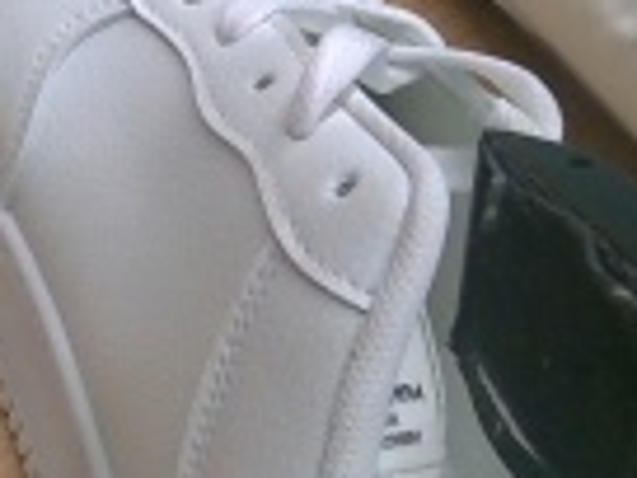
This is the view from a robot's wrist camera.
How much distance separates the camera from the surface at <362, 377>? approximately 5.5 inches
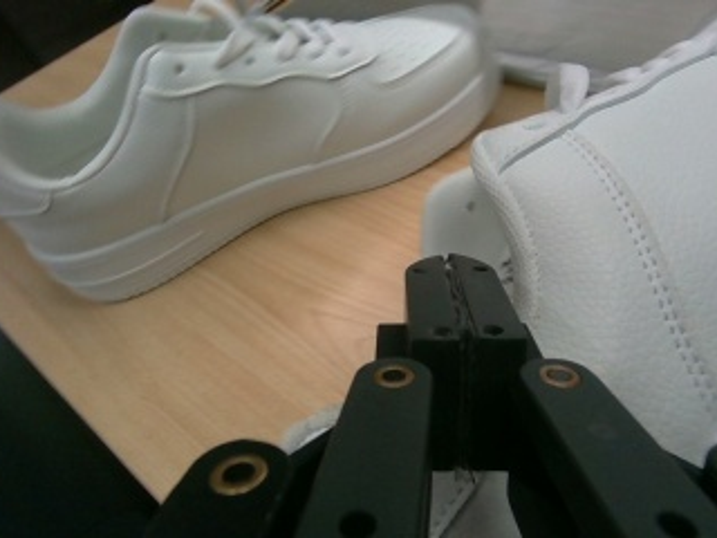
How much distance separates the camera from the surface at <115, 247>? approximately 9.9 inches
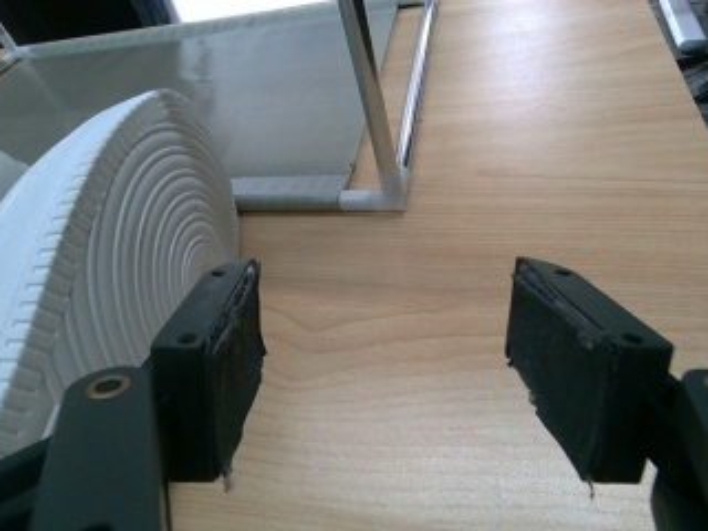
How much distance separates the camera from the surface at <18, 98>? approximately 18.0 inches
